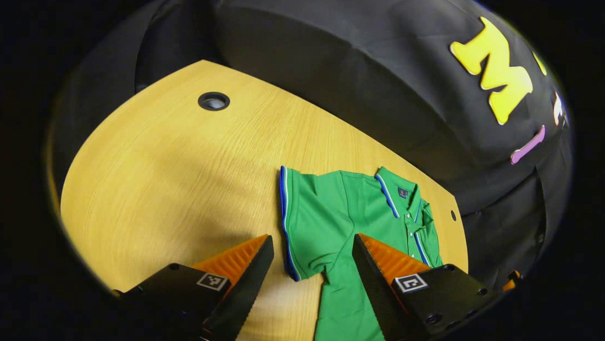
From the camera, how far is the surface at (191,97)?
approx. 19.9 cm
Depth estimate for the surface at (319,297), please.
approx. 13.9 cm
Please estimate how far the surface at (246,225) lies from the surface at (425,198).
approx. 40.7 cm
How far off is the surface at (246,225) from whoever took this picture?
approx. 15.5 cm
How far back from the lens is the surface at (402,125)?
approx. 34.8 cm
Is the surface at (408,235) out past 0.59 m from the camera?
nope
